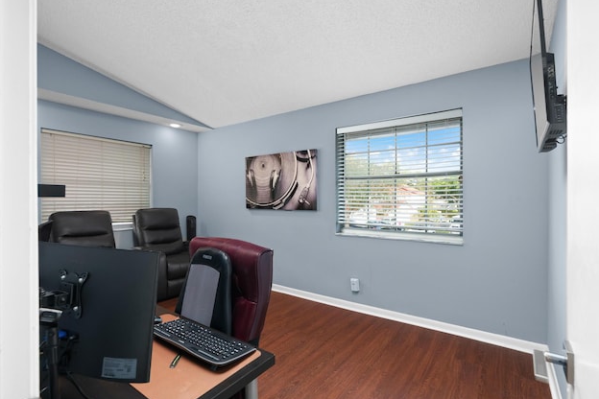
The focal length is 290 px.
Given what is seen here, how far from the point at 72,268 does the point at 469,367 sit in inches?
100

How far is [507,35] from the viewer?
6.94 feet

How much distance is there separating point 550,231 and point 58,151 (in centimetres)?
504

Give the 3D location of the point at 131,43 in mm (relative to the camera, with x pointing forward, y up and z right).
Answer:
(2681, 1460, -1569)

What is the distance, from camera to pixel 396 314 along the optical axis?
2966 mm

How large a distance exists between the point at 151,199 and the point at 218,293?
11.8ft

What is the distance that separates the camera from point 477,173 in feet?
8.43

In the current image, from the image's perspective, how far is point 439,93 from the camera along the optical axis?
2752 mm

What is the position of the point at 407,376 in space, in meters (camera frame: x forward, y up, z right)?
(2.04, -1.25, 0.76)

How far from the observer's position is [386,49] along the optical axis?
2394 millimetres

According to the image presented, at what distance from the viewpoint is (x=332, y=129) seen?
3427 mm

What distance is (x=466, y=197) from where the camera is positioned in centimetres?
263

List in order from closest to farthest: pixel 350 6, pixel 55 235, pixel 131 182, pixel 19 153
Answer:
pixel 19 153 → pixel 350 6 → pixel 55 235 → pixel 131 182

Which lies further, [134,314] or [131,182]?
[131,182]

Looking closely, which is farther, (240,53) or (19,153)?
(240,53)

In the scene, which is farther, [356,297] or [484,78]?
[356,297]

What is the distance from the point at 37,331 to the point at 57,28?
3351 millimetres

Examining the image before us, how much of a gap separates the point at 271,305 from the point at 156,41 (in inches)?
116

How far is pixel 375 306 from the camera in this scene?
10.2 feet

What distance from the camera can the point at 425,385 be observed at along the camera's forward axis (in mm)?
1950

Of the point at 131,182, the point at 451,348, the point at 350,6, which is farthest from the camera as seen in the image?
the point at 131,182

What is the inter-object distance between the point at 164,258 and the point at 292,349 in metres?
1.92

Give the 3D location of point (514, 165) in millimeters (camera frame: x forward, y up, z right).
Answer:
(2400, 282, 1771)
